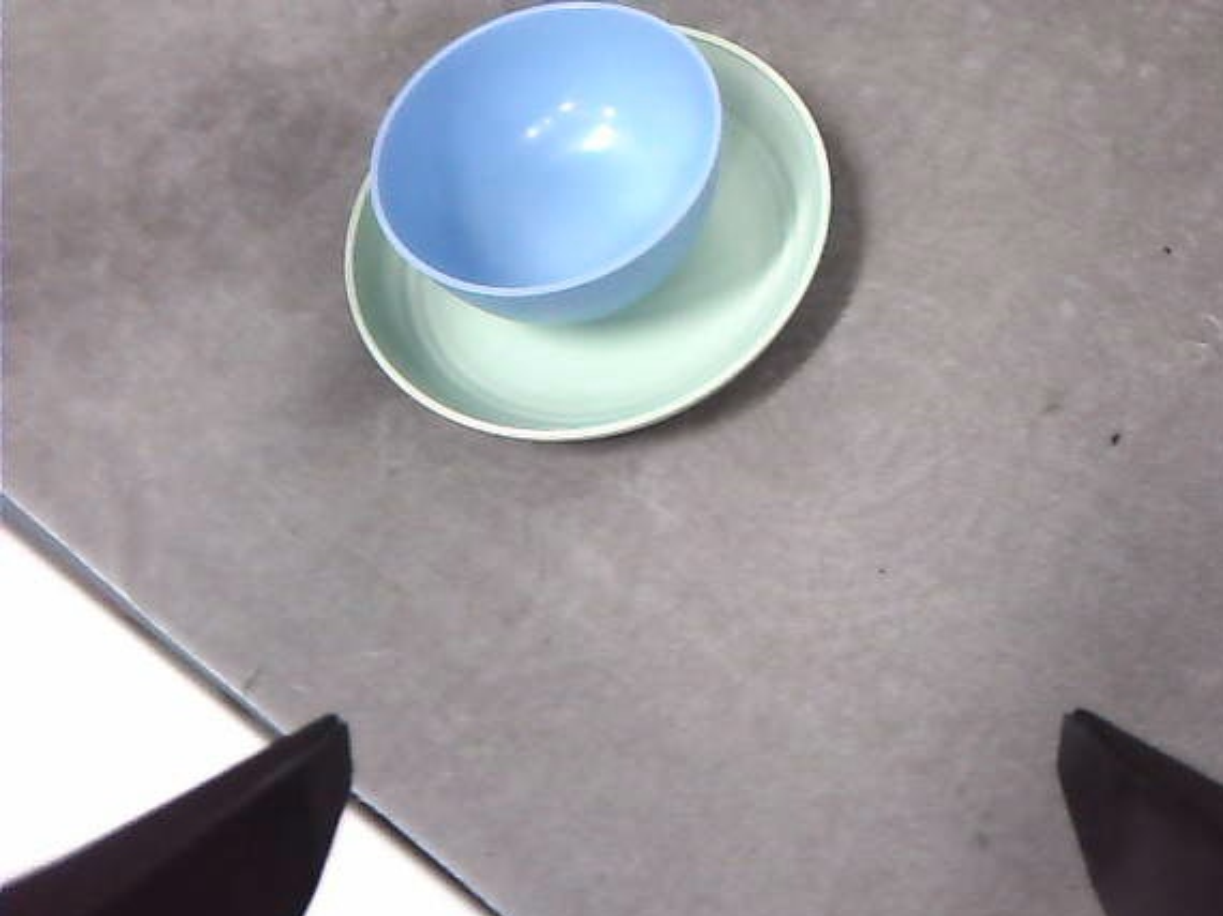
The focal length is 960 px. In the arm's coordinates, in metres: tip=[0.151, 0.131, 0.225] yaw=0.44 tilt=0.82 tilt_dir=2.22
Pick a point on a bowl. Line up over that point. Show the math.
Bowl: at (546, 159)
Spot straight below the gripper: (841, 869)
Offset right in the image ≈ -0.107 m
Offset up in the image ≈ 0.282 m
Image right, in the arm's axes = (cos(yaw), sin(yaw)) = (cos(0.44), sin(0.44)) = (0.905, 0.426)
Image up, in the arm's axes = (-sin(yaw), cos(yaw)) = (-0.426, 0.905)
Move = offset right × image right + offset up × image up = -0.107 × (0.905, 0.426) + 0.282 × (-0.426, 0.905) = (-0.217, 0.210) m
Target = tip + move = (0.151, 0.131) + (-0.217, 0.210) = (-0.066, 0.341) m
Distance to move = √((-0.217)² + 0.210²) = 0.302 m
Already lined up (within 0.02 m)? 0.302 ≥ 0.02, so no
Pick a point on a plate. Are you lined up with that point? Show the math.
Plate: at (608, 376)
Spot straight below the gripper: (841, 869)
Offset right in the image ≈ -0.081 m
Offset up in the image ≈ 0.184 m
Image right, in the arm's axes = (cos(yaw), sin(yaw)) = (cos(0.44), sin(0.44)) = (0.905, 0.426)
Image up, in the arm's axes = (-sin(yaw), cos(yaw)) = (-0.426, 0.905)
Move = offset right × image right + offset up × image up = -0.081 × (0.905, 0.426) + 0.184 × (-0.426, 0.905) = (-0.152, 0.132) m
Target = tip + move = (0.151, 0.131) + (-0.152, 0.132) = (-0.001, 0.263) m
Distance to move = √((-0.152)² + 0.132²) = 0.201 m
Lined up (within 0.02 m)? 0.201 ≥ 0.02, so no
